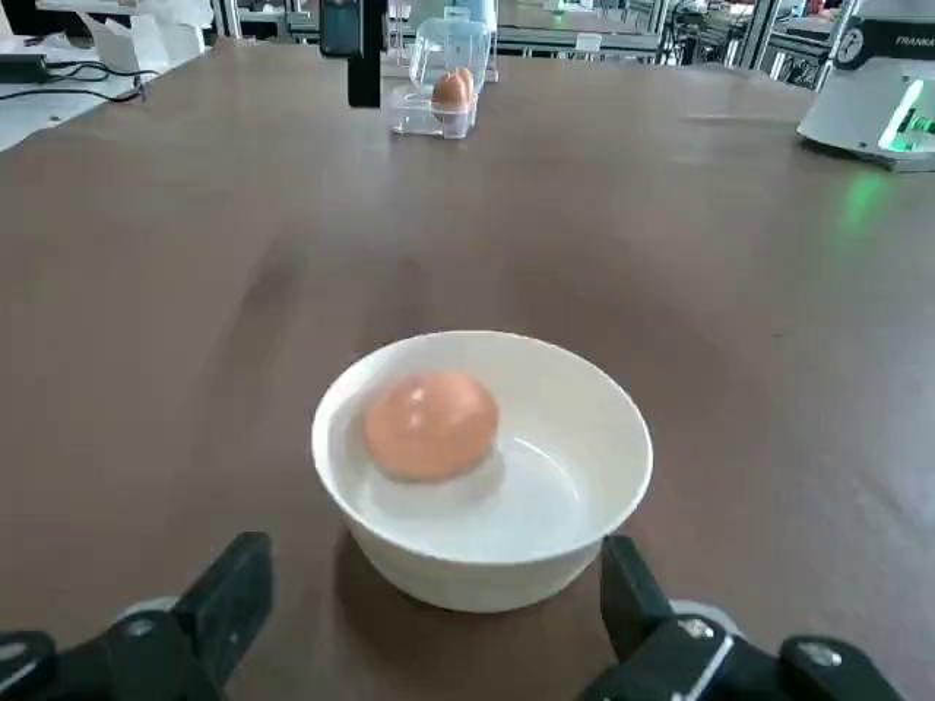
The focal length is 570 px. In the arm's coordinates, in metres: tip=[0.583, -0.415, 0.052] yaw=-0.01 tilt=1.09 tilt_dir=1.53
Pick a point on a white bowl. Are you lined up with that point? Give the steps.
White bowl: at (494, 539)
Where the gripper would land, going straight down: (439, 571)
Offset right in the picture ~ 0.019 m
Offset up in the picture ~ 0.036 m
Picture right, in the arm's axes = (cos(yaw), sin(yaw)) = (cos(-0.01), sin(-0.01)) = (1.000, -0.010)
Picture up, in the arm's axes = (-sin(yaw), cos(yaw)) = (0.010, 1.000)
Move = offset right * picture right + offset up * picture up = 0.019 * (1.000, -0.010) + 0.036 * (0.010, 1.000) = (0.019, 0.036) m
Target = tip + move = (0.583, -0.415) + (0.019, 0.036) = (0.602, -0.379) m
Length of the move = sqrt(0.019**2 + 0.036**2) = 0.041 m
Lined up (within 0.02 m)? 0.041 >= 0.02, so no
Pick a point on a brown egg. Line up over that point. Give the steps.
Brown egg: at (430, 424)
Where the gripper would land, going straight down: (439, 571)
Offset right in the picture ~ -0.007 m
Offset up in the picture ~ 0.066 m
Picture right, in the arm's axes = (cos(yaw), sin(yaw)) = (cos(-0.01), sin(-0.01)) = (1.000, -0.010)
Picture up, in the arm's axes = (-sin(yaw), cos(yaw)) = (0.010, 1.000)
Move = offset right * picture right + offset up * picture up = -0.007 * (1.000, -0.010) + 0.066 * (0.010, 1.000) = (-0.006, 0.066) m
Target = tip + move = (0.583, -0.415) + (-0.006, 0.066) = (0.577, -0.349) m
Length of the move = sqrt((-0.006)**2 + 0.066**2) = 0.066 m
Lined up to begin with (within 0.02 m)? 0.066 >= 0.02, so no
